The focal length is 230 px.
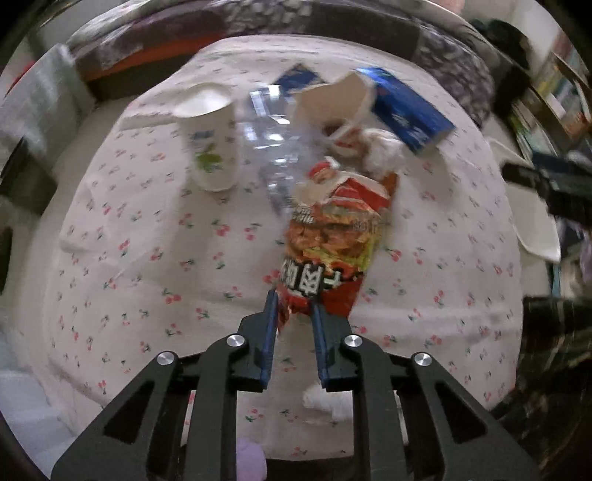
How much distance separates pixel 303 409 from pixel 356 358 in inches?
4.53

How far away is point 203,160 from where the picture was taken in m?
0.165

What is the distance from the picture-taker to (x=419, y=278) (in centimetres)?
17.9

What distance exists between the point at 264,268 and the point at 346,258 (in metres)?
0.084

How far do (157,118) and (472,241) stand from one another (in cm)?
41.3

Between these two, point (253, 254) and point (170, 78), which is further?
point (170, 78)

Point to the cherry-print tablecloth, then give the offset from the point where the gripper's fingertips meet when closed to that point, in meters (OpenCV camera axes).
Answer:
(148,259), offset (-0.132, -0.019, 0.044)

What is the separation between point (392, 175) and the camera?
187 millimetres

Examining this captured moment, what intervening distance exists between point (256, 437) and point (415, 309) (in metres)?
0.169

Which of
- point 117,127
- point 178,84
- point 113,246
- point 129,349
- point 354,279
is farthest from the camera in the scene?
point 178,84

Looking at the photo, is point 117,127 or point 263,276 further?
point 117,127

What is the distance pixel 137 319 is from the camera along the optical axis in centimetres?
15.6

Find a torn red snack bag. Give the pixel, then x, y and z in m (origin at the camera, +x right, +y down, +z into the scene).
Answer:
(329, 241), at (0.017, -0.001, 0.112)

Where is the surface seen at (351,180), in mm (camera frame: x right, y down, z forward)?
(31, -34, 121)

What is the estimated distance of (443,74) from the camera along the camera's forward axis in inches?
13.75

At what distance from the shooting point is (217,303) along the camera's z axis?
0.546ft

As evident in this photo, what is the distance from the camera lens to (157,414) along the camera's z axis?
3.9cm

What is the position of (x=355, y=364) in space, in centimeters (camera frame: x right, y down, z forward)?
(2.0, 4.2, 6.8)

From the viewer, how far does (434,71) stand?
35.6 centimetres
